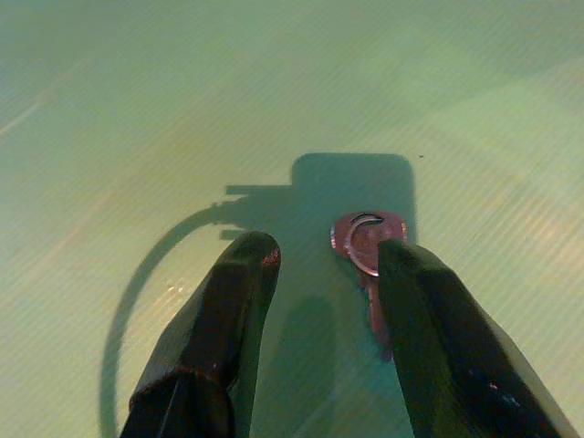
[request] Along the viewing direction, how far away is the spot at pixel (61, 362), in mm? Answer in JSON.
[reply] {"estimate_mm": 144}
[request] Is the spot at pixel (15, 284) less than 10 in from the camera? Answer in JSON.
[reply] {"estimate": true}
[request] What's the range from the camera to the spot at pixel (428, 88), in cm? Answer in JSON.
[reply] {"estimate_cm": 16.9}
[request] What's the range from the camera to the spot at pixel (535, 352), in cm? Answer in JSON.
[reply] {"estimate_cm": 12.9}
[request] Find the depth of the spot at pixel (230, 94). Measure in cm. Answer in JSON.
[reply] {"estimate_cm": 17.9}
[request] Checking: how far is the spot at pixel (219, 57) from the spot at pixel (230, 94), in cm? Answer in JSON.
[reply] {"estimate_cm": 2.4}
